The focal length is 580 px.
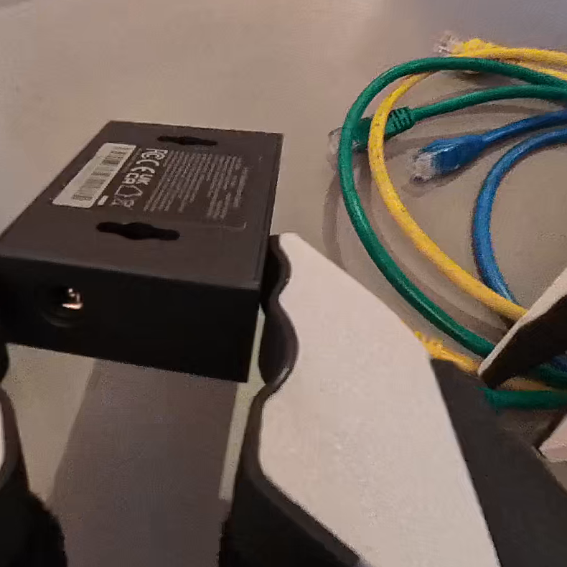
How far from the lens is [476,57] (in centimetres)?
31.6

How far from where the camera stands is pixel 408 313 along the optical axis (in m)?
0.249

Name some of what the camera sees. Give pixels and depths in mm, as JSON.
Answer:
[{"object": "grey tabletop", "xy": [118, 41], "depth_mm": 325}, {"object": "small black rectangular network switch", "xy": [136, 250], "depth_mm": 107}]

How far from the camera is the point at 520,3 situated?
0.390 meters

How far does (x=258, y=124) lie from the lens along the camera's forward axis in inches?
11.81
